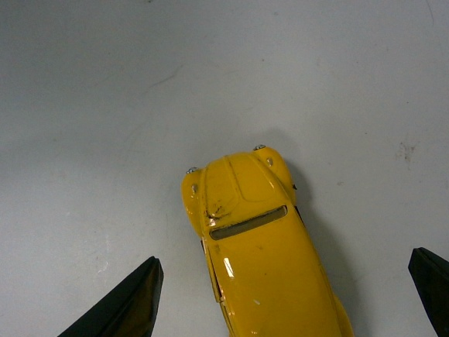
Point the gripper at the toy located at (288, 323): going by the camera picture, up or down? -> down
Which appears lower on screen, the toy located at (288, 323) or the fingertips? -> the toy located at (288, 323)
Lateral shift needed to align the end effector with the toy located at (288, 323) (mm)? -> 5 right
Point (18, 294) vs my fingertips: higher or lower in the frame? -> lower
